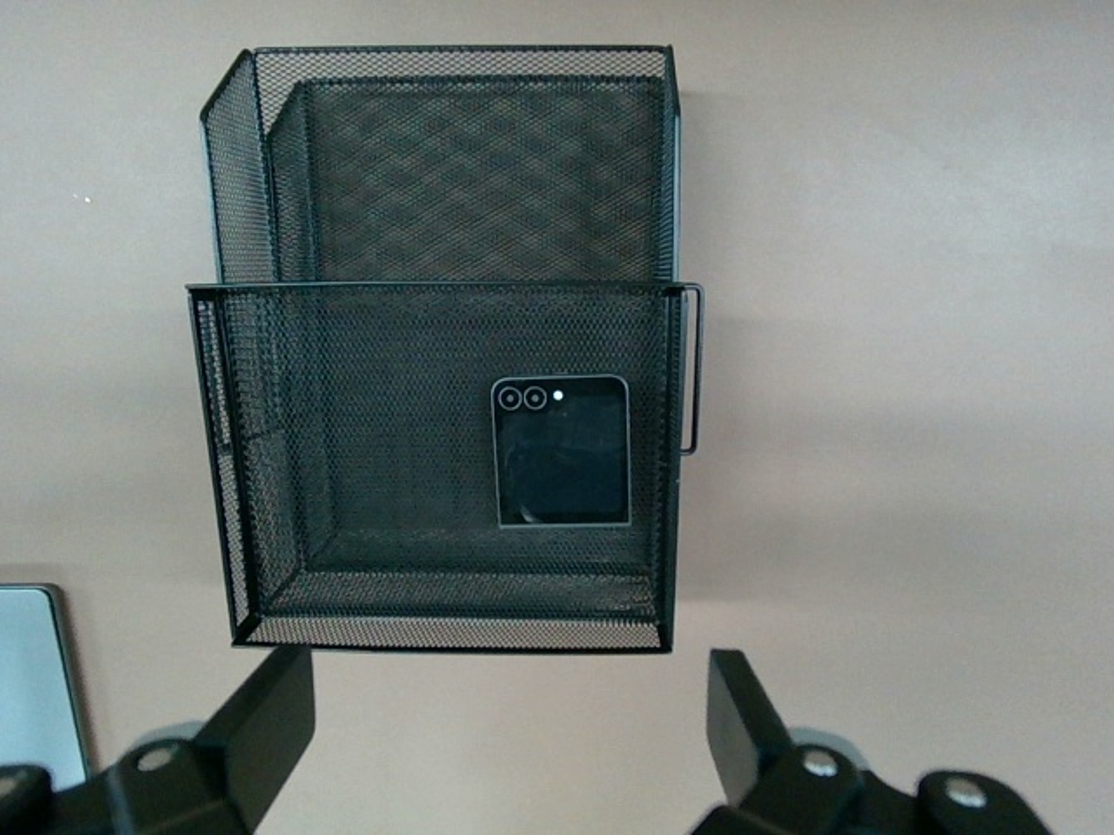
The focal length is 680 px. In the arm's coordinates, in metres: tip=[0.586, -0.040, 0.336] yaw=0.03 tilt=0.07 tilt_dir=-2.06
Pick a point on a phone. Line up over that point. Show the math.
Phone: at (559, 427)
Spot straight below the gripper: (551, 465)
Gap right in the picture ≈ 0.005 m
Gap up in the picture ≈ 0.021 m
Picture right, in the arm's axes = (cos(yaw), sin(yaw)) = (cos(0.03), sin(0.03)) = (1.000, 0.030)
Picture up, in the arm's axes = (-sin(yaw), cos(yaw)) = (-0.030, 1.000)
Move = gap right × picture right + gap up × picture up = 0.005 × (1.000, 0.030) + 0.021 × (-0.030, 1.000) = (0.004, 0.021) m
New position = tip + move = (0.586, -0.040) + (0.004, 0.021) = (0.590, -0.019) m
Distance to move = √(0.004² + 0.021²) = 0.021 m
Already lined up (within 0.02 m)? 0.021 ≥ 0.02, so no
